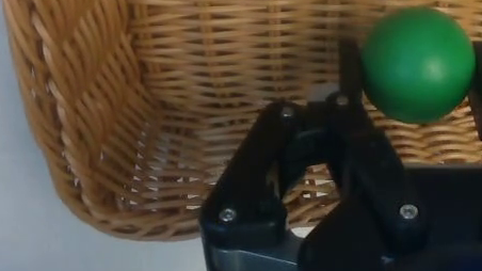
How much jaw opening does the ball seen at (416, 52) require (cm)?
3.5 cm.
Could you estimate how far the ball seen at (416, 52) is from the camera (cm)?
19.7 cm.
